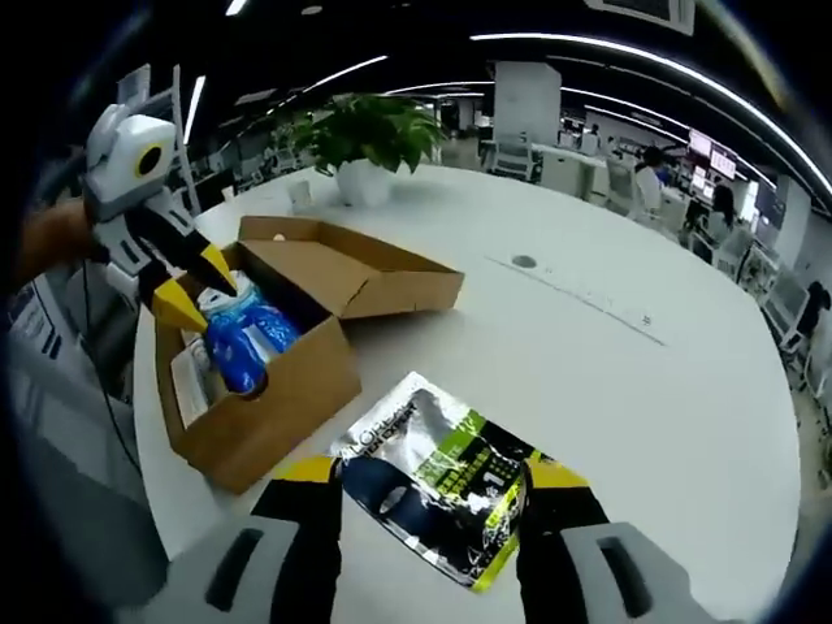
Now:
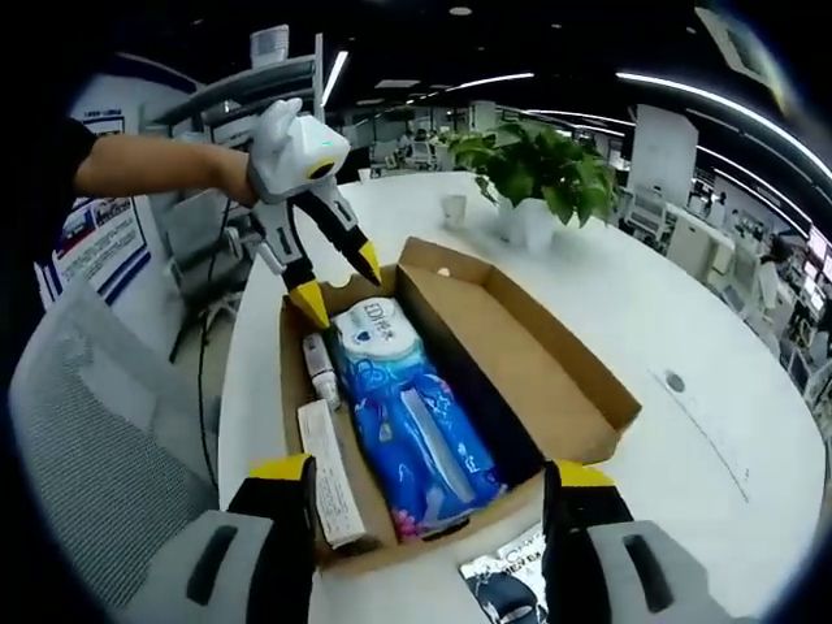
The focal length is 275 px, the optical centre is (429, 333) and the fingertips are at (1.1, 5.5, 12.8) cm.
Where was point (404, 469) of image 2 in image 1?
[245, 375]
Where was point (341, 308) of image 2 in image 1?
[199, 289]
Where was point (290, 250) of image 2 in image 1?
[137, 258]
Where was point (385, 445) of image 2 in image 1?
[230, 362]
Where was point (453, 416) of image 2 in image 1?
[279, 326]
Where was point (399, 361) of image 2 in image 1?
[239, 303]
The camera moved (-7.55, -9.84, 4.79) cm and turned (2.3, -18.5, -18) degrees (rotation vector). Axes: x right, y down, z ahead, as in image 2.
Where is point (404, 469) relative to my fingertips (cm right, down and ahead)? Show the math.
Same point in image 1: (245, 375)
Lens distortion: too large to triangulate
Depth ≈ 18.8 cm
Right of the camera ≈ -1.9 cm
Down from the camera ≈ 10.3 cm
Offset = (right, down, depth) - fingertips = (-1.9, 10.3, 18.8) - (1.1, 5.5, 12.8) = (-3.0, 4.8, 6.0) cm
Between the fingers? no
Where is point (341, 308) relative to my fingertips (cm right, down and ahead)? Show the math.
Same point in image 1: (199, 289)
Lens distortion: too large to triangulate
Depth ≈ 34.0 cm
Right of the camera ≈ -11.4 cm
Down from the camera ≈ -3.2 cm
Offset = (right, down, depth) - fingertips = (-11.4, -3.2, 34.0) - (1.1, 5.5, 12.8) = (-12.5, -8.7, 21.2) cm
Between the fingers? no
